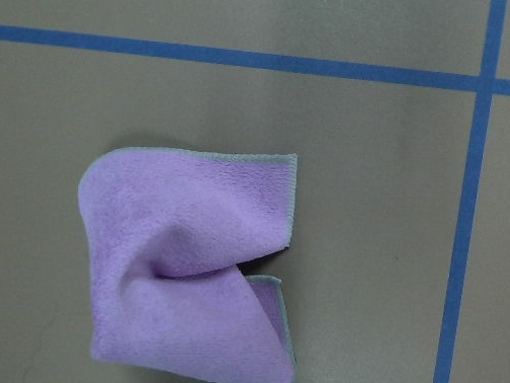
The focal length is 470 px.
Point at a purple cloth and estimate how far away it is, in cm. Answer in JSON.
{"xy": [172, 216], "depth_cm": 24.4}
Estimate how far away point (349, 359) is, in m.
0.32
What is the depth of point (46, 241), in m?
0.33
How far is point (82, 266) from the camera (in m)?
0.33
